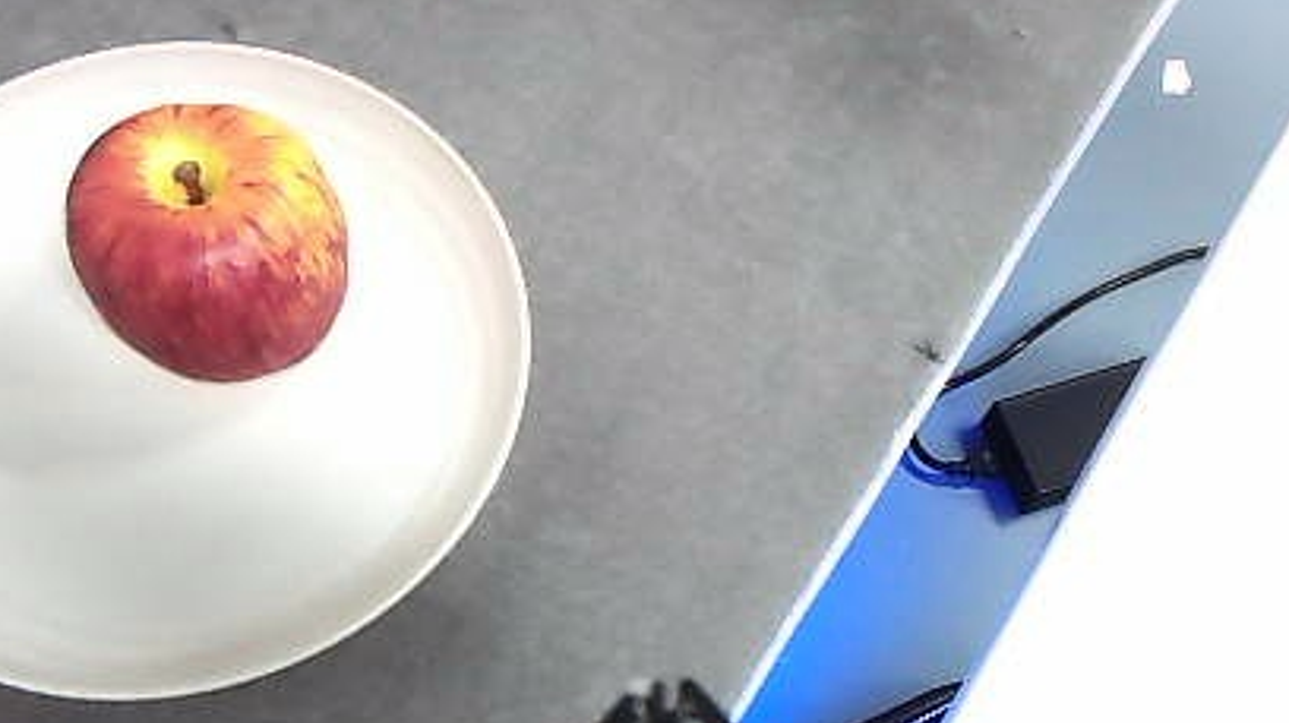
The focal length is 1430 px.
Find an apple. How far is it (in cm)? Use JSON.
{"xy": [203, 203], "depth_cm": 34.4}
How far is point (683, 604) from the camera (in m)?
0.410
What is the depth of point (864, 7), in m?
0.491
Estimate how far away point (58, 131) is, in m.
0.431
